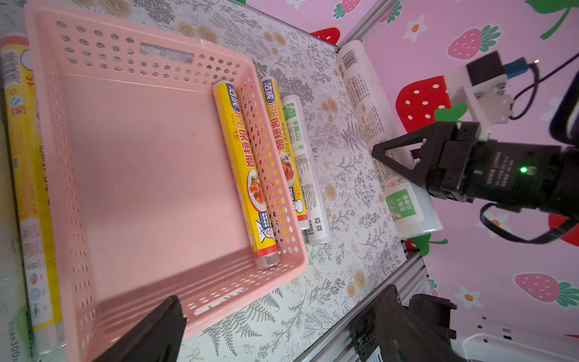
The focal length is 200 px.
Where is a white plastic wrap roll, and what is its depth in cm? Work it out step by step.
Pixel: (318, 234)
Opposite edges: (290, 95), (320, 243)
Apparent span = sqrt((320 - 290)^2 + (243 - 95)^2) = 151 px
Real span: about 28.6 cm
Distance from the camera = focal length * real span / apparent span = 200 * 28.6 / 151 = 37.9 cm
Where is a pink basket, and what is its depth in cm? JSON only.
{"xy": [151, 233], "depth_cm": 27.0}
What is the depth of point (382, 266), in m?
0.52
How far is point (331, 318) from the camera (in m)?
0.39
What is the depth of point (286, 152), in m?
0.38
